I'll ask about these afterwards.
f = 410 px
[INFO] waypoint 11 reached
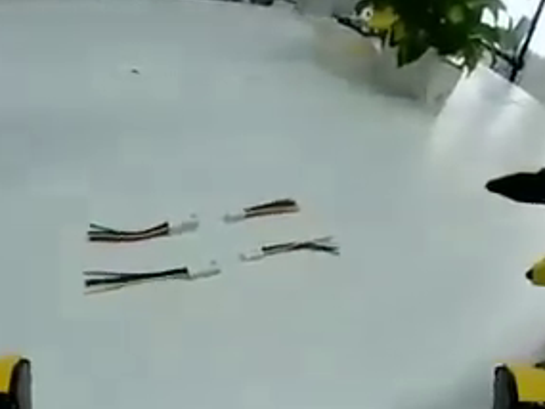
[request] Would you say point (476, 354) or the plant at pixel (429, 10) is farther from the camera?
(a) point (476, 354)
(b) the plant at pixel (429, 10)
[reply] (b)
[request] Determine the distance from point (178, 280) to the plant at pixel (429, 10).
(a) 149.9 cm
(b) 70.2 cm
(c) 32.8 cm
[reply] (b)
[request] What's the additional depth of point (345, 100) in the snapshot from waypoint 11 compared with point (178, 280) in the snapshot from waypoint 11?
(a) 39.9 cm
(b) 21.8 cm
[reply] (a)
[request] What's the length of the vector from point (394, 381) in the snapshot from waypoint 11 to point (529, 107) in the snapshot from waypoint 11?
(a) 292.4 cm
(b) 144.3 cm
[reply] (b)
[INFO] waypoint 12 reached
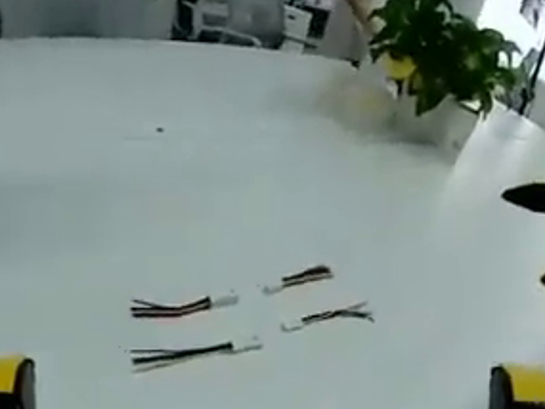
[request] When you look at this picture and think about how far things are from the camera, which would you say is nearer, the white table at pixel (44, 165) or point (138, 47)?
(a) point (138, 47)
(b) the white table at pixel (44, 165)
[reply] (b)
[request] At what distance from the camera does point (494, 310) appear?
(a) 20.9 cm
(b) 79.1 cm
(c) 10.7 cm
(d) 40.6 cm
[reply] (d)
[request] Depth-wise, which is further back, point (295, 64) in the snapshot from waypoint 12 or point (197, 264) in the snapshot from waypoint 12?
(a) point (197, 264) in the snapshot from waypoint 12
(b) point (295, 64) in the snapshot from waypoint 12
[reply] (b)
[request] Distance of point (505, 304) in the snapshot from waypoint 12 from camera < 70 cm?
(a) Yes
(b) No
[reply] (a)
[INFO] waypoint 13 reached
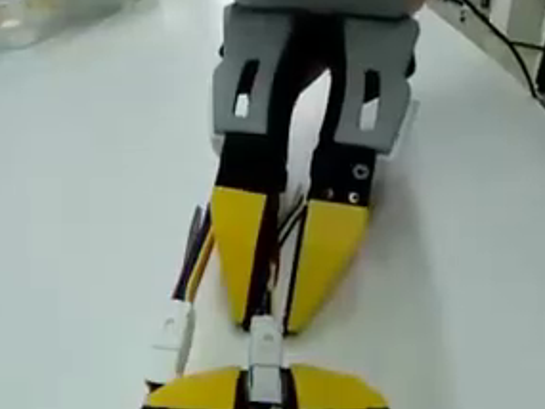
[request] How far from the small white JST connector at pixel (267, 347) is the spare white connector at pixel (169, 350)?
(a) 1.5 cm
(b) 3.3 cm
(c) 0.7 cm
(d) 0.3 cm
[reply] (b)
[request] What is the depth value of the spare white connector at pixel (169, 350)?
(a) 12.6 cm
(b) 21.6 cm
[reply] (a)
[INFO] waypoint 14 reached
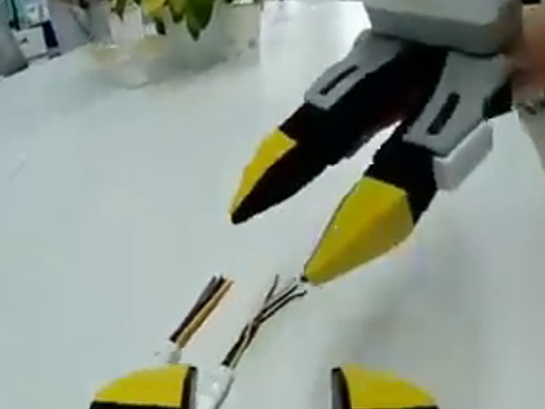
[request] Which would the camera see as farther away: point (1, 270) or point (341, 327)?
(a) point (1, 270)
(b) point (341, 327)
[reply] (a)
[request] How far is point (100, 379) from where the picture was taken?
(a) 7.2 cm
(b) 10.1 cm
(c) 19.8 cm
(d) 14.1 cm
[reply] (c)
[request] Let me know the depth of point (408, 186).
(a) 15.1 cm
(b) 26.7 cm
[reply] (a)
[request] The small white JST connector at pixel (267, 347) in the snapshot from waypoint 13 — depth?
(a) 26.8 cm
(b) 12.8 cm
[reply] (b)
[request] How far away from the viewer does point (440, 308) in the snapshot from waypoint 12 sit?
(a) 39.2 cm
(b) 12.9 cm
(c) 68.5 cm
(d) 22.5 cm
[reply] (a)
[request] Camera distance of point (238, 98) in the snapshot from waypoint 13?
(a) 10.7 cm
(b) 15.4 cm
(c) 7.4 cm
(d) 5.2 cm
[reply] (b)
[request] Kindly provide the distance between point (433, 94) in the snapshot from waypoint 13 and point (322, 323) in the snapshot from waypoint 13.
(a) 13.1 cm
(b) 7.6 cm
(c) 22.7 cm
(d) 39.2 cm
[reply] (c)
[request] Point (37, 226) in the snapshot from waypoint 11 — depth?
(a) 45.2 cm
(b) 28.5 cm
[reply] (b)
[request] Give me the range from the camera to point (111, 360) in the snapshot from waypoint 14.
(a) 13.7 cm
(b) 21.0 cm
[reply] (b)
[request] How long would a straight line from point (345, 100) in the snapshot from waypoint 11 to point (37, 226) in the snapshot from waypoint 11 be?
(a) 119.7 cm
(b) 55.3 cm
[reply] (b)
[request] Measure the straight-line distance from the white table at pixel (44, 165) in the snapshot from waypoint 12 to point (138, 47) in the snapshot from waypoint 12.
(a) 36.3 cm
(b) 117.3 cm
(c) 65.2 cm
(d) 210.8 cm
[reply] (c)
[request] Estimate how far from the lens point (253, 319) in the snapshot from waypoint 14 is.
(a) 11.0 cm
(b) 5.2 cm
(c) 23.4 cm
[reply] (c)
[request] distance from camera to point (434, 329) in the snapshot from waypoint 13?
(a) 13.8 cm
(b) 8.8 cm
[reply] (a)
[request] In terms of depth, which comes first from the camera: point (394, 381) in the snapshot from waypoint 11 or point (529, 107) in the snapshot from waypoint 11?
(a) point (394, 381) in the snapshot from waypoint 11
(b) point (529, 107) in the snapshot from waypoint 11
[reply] (a)
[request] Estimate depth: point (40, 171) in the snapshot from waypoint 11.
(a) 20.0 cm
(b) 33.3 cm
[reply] (b)
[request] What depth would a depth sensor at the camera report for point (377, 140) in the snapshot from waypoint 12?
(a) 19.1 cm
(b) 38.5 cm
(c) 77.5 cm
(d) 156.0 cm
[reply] (c)
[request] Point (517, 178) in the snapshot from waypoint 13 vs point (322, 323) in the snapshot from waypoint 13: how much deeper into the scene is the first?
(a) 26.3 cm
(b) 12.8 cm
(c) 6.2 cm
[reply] (c)
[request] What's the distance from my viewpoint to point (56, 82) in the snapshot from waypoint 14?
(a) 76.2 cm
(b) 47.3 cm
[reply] (a)
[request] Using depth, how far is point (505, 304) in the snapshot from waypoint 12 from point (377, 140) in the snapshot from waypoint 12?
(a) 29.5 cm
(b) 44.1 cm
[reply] (b)
